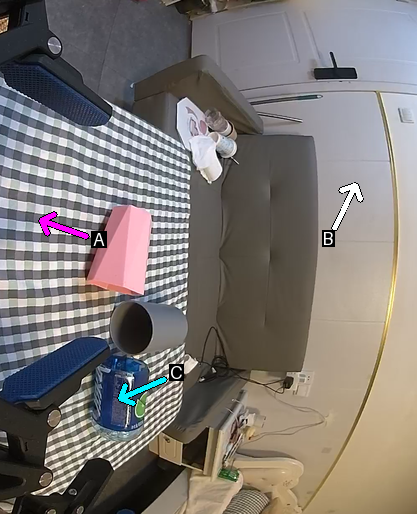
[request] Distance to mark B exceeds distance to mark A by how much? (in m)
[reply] 0.866 m
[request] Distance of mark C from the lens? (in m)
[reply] 0.264 m
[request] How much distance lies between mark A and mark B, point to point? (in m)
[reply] 1.280 m
